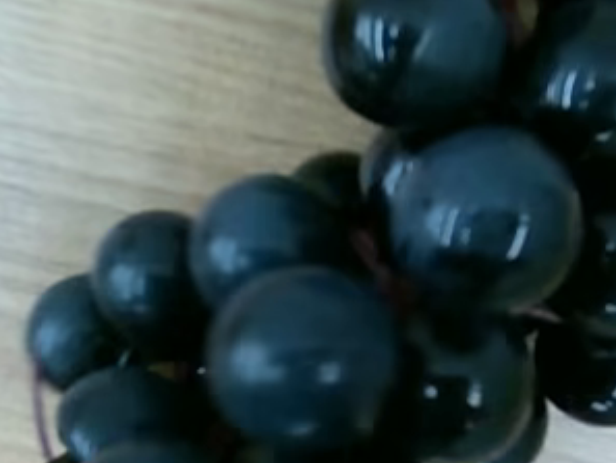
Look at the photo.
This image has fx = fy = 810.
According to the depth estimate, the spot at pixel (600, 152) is four inches from the camera.
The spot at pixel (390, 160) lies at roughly four inches from the camera.
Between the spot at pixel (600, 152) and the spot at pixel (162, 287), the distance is two inches.
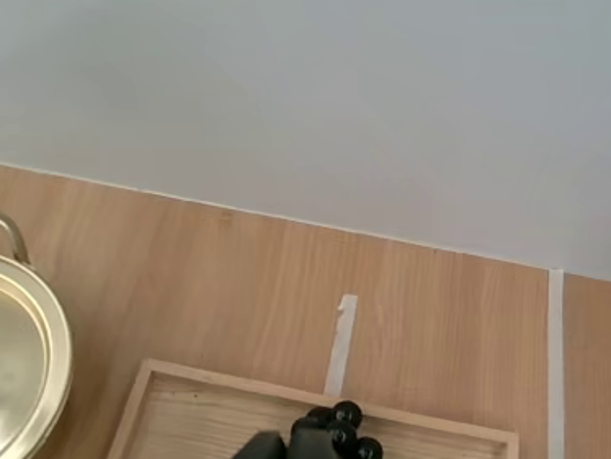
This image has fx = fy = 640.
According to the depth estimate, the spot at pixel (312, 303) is nineteen inches from the camera.
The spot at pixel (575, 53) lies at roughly fourteen inches from the camera.
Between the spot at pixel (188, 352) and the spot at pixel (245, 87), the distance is eight inches.
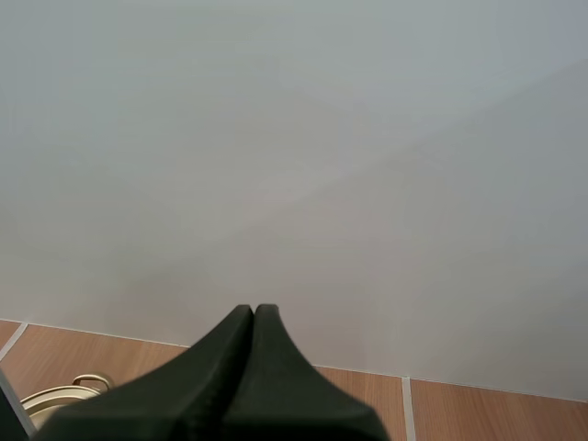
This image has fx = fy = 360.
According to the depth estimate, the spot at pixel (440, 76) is eleven inches from the camera.
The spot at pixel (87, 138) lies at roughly thirteen inches from the camera.
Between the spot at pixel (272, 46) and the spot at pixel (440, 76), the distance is five inches.
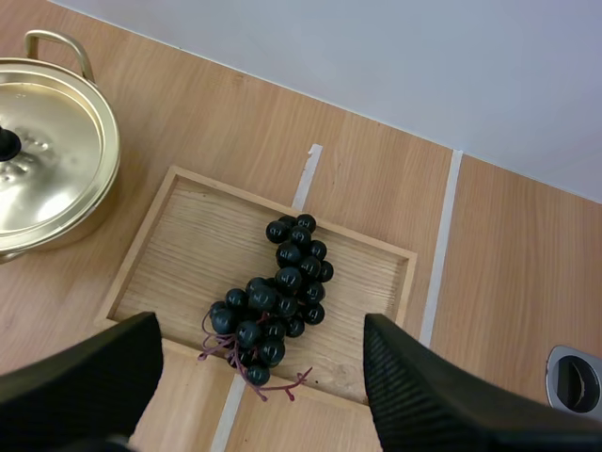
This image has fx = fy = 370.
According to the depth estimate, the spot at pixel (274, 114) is sixteen inches from the camera.
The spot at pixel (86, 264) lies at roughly thirteen inches from the camera.
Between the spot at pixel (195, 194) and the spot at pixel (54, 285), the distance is six inches.
